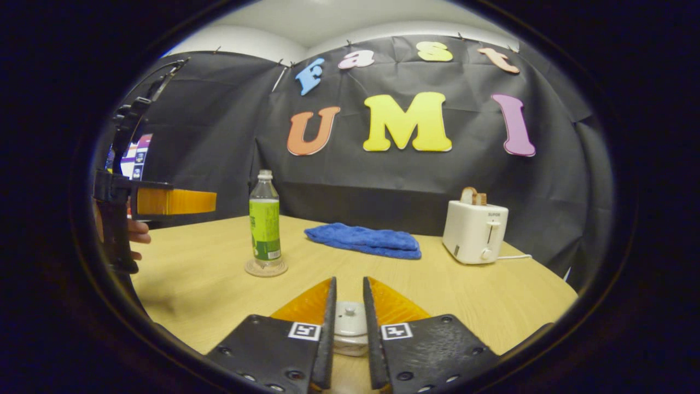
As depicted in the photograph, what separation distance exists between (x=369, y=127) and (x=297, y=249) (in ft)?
2.021

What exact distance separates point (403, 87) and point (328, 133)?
1.482 feet

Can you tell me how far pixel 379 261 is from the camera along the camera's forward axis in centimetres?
40.4

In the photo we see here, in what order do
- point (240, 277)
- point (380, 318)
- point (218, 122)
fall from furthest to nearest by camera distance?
1. point (218, 122)
2. point (240, 277)
3. point (380, 318)

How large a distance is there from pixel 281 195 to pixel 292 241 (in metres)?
0.496

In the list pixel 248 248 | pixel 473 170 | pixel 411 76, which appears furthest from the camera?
pixel 411 76

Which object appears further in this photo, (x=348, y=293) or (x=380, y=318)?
(x=348, y=293)

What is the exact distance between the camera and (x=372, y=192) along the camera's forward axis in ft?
2.249

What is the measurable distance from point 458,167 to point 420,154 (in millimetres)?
154

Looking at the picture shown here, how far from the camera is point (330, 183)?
76.9cm

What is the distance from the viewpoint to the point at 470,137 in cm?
50.4

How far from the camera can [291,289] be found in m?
0.246

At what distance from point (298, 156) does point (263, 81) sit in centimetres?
89.4

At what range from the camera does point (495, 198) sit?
0.481 meters

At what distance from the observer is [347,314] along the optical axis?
82 mm

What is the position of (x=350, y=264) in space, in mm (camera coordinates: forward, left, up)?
(375, 4, -163)

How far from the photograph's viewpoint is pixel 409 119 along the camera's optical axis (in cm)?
61.7

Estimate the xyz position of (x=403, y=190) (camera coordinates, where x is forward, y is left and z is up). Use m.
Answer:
(0.636, -0.194, 0.050)

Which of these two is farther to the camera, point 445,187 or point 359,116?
point 359,116

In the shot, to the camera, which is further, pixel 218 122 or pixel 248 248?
pixel 218 122

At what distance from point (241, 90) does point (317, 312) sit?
1.399m

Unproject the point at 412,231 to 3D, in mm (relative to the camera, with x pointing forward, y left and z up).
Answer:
(641, -235, -130)

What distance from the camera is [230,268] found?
0.267 meters
